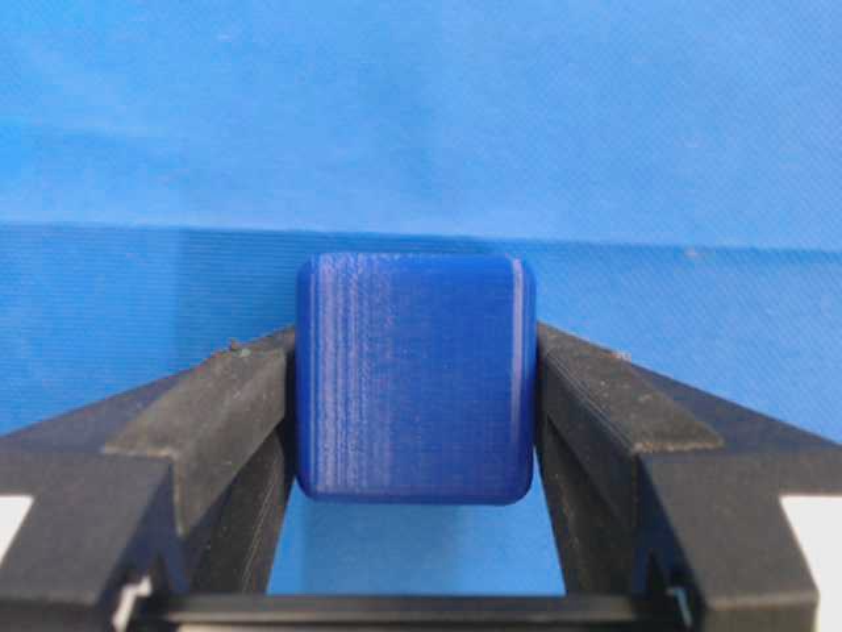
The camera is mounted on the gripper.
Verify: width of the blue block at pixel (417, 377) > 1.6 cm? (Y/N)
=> Y
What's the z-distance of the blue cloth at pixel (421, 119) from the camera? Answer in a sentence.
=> It's about 16.7 cm away.
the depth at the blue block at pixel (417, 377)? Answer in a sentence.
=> Its depth is about 12.9 cm.
